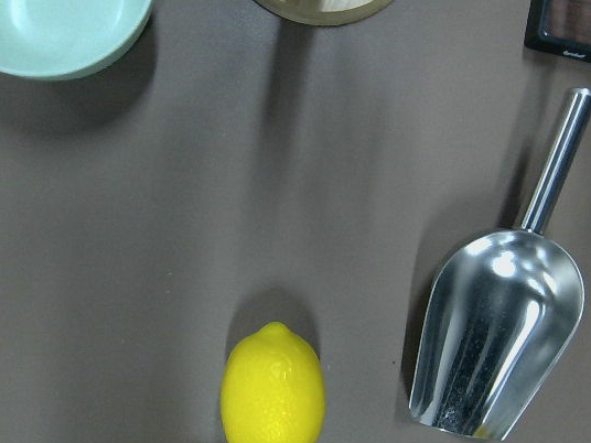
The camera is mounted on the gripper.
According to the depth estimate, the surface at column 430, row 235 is 14.3 inches from the camera.
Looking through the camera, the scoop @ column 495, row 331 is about 13.3 inches away.
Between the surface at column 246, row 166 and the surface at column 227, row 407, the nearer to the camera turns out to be the surface at column 227, row 407.
